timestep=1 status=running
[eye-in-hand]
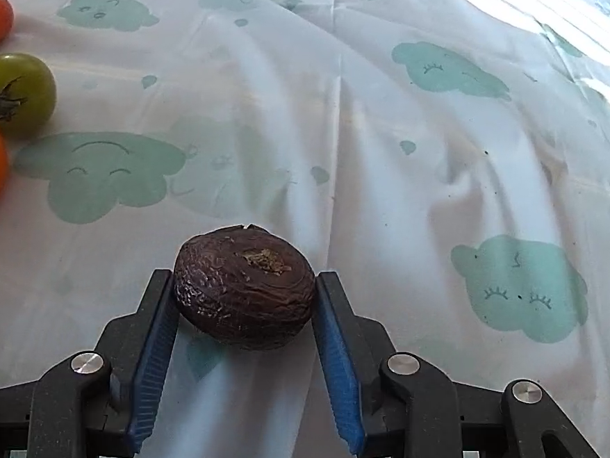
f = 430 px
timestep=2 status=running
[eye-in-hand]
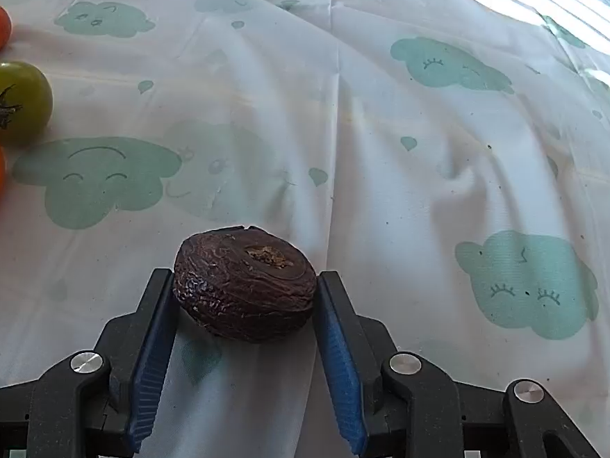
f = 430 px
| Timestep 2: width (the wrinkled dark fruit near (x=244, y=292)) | 38 millimeters |
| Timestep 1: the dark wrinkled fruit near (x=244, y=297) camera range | 103 millimeters |
